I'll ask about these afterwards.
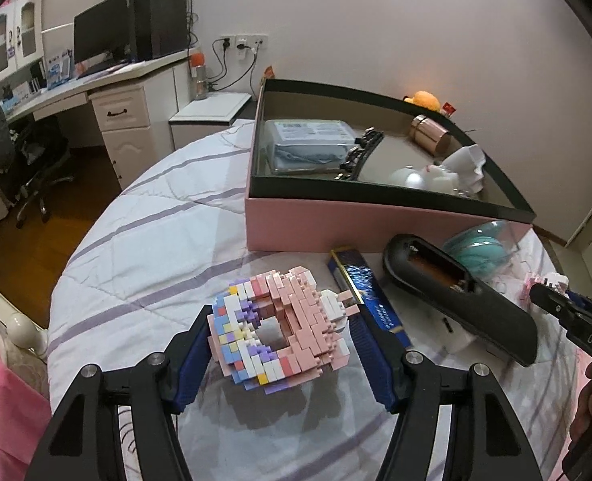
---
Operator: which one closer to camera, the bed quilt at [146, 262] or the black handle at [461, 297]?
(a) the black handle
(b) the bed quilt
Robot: (a) the black handle
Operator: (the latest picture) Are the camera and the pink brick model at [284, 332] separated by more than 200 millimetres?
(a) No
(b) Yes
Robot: (a) No
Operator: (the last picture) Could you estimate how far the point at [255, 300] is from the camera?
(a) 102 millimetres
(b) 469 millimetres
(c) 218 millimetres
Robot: (a) 102 millimetres
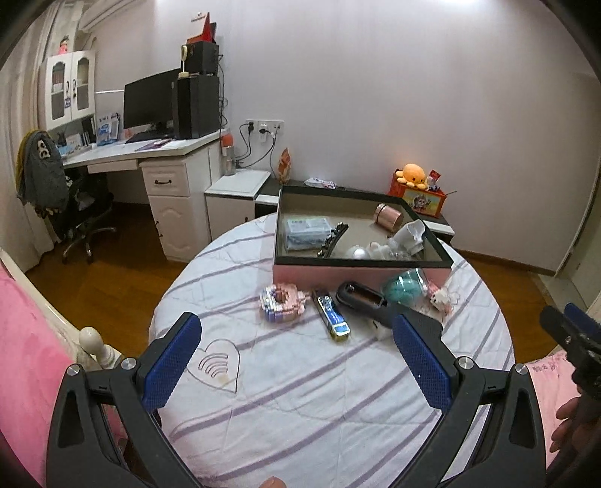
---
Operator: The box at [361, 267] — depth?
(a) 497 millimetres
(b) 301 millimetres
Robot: (b) 301 millimetres
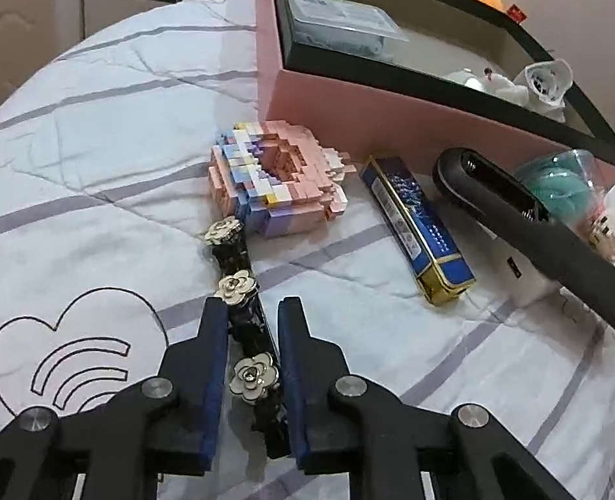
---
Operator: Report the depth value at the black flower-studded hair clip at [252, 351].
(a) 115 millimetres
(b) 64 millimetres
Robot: (a) 115 millimetres
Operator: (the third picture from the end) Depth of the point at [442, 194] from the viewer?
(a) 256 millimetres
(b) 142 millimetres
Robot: (b) 142 millimetres
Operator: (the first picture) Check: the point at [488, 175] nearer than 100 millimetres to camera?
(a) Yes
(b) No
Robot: (b) No
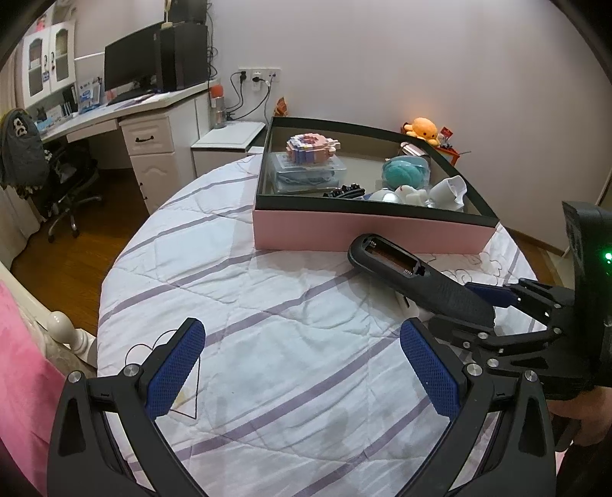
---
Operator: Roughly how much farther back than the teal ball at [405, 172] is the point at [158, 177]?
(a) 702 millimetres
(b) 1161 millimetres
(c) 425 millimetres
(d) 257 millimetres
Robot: (a) 702 millimetres
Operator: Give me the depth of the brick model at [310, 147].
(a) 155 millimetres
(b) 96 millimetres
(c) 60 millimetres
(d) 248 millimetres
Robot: (d) 248 millimetres
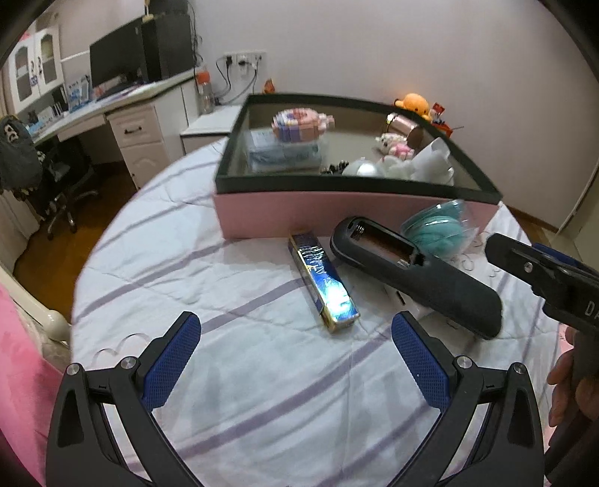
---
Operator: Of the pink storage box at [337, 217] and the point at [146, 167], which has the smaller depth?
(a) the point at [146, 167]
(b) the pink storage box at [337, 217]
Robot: (b) the pink storage box at [337, 217]
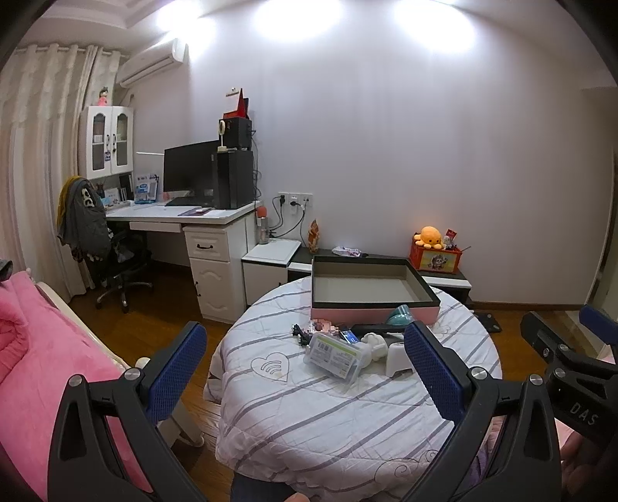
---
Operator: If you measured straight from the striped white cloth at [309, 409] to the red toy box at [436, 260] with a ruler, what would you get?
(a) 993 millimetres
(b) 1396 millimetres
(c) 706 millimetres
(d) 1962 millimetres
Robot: (b) 1396 millimetres
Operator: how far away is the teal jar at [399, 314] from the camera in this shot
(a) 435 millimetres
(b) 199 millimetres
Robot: (a) 435 millimetres
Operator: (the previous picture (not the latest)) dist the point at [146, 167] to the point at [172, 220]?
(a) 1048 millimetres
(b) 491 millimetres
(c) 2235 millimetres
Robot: (a) 1048 millimetres
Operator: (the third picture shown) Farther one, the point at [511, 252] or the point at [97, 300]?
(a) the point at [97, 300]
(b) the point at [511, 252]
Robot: (b) the point at [511, 252]
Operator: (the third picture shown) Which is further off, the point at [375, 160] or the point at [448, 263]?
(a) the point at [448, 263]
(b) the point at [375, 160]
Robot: (b) the point at [375, 160]
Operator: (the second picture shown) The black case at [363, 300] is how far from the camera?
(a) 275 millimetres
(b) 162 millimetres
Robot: (a) 275 millimetres
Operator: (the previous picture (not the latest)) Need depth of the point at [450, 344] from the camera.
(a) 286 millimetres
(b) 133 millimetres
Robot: (b) 133 millimetres
